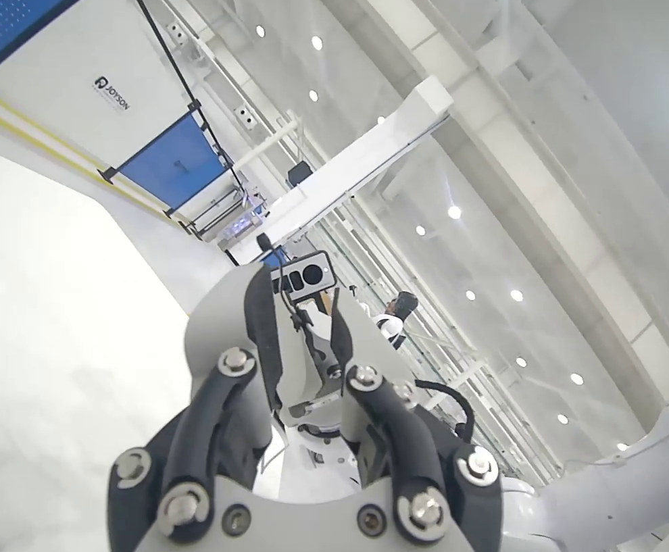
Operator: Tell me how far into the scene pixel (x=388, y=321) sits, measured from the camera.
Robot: Approx. 109 inches.
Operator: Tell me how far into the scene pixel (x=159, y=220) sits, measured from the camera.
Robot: Approx. 149 inches.
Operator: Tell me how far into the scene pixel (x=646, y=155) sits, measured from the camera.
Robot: Approx. 110 inches.
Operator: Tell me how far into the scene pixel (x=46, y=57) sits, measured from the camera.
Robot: Approx. 72 inches.
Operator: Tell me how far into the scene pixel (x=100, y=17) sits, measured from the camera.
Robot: Approx. 73 inches.
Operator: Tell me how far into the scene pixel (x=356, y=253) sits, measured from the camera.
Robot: Approx. 247 inches.
